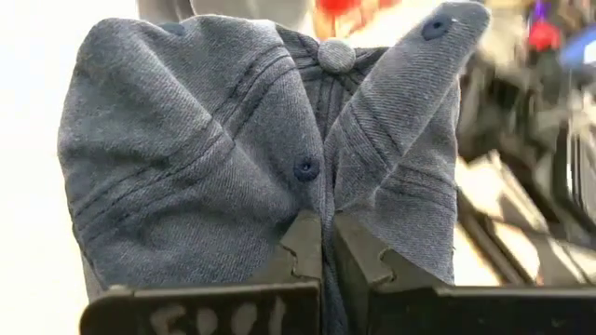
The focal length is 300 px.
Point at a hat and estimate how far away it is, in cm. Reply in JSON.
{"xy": [238, 125], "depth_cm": 11.5}
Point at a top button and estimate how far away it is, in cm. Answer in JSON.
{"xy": [336, 55], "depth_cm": 12.9}
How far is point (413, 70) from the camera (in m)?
0.105
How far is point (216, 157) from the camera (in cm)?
10.7
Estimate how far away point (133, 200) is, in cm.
10.2
